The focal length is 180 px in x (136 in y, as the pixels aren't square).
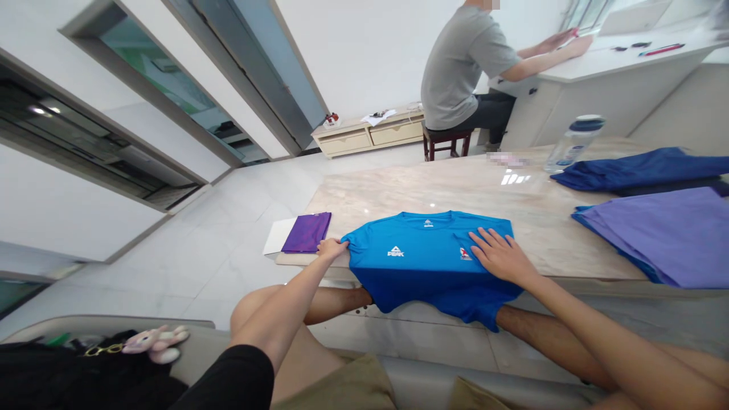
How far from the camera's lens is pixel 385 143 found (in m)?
2.012

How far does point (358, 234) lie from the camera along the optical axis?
0.644 m

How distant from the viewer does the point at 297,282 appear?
36.4 centimetres

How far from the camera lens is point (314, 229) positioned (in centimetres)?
73.5

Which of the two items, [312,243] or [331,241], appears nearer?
[331,241]

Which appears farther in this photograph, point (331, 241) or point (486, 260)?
point (331, 241)

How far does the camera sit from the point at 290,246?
68.6 centimetres

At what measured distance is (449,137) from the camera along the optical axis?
46.94 inches

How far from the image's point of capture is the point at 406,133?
1829 millimetres

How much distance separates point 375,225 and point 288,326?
1.452ft

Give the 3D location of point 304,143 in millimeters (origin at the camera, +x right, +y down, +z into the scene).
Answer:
(-967, -1400, 2988)

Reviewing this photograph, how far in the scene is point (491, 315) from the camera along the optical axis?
532 mm

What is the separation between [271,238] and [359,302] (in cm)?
89.3

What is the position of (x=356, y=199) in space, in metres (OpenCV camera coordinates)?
(-0.023, -0.041, 0.831)

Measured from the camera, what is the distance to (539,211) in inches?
21.61

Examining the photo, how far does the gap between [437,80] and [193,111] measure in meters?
7.574

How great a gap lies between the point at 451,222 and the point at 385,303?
0.479 meters

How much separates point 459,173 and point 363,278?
71.0 centimetres

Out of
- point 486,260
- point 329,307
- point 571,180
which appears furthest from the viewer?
point 571,180

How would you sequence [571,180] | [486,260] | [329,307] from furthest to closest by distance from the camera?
1. [571,180]
2. [329,307]
3. [486,260]

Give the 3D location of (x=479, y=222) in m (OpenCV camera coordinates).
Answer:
(0.370, 0.069, 0.555)

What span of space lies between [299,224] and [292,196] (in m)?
1.255

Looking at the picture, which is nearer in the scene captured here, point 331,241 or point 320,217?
point 331,241
